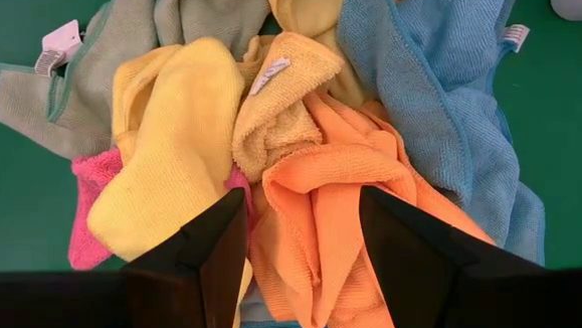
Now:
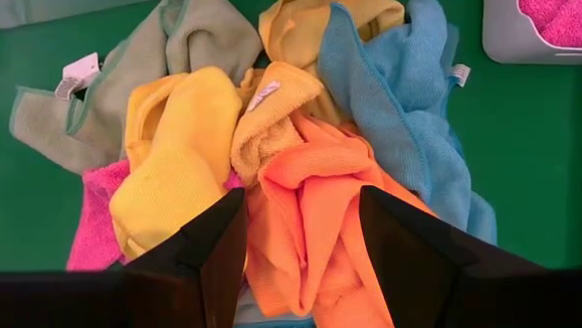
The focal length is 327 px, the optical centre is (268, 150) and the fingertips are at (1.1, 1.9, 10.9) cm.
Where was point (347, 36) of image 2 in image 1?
out of view
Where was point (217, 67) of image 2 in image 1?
[215, 38]
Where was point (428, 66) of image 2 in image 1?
[479, 32]
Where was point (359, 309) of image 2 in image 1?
[378, 327]
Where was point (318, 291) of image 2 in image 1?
[333, 307]
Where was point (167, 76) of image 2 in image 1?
[156, 50]
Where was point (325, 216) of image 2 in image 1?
[344, 229]
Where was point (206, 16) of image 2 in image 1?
out of view
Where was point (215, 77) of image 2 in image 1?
[212, 52]
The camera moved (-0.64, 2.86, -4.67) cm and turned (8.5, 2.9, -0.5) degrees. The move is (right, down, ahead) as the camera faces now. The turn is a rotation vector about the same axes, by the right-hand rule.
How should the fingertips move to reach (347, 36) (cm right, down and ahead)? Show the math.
In image 1: out of view, so can't triangulate
Estimated depth: about 28.2 cm
Right of the camera = (x - centre x) * depth / focal length = (347 - 268) * 28.2 / 327 = 6.8 cm
Down from the camera = (y - centre y) * depth / focal length = (36 - 150) * 28.2 / 327 = -9.8 cm
Offset = (right, down, depth) - fingertips = (6.8, -9.8, 28.2) - (1.1, 1.9, 10.9) = (5.7, -11.7, 17.3) cm
If I closed now, would that point be between the fingertips? no
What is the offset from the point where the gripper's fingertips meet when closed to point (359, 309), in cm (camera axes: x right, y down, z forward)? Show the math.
In image 1: (378, 327)
Lens distortion: small
Corrected for the turn = (378, 327) rotated by (-8.5, -2.9, 0.5) degrees = (368, 393)
Parallax in y = 393 - 309 = 84 px
Pixels from centre = 393 - 150 = 243 px
Depth = (focal length * move down - pixels from centre * move ahead) / parallax = (327 * 2.86 - 243 * (-4.67)) / 84 = (935.22 - (-1134.81)) / 84 = 2070.03 / 84 = 24.6 cm
Right of the camera = (x - centre x) * depth / focal length = (359 - 268) * 24.6 / 327 = 6.8 cm
Down from the camera = (y - centre y) * depth / focal length = (309 - 150) * 24.6 / 327 = 12.0 cm
Offset = (right, down, depth) - fingertips = (6.8, 12.0, 24.6) - (1.1, 1.9, 10.9) = (5.7, 10.1, 13.7) cm
If I closed now, would that point be between the fingertips? no
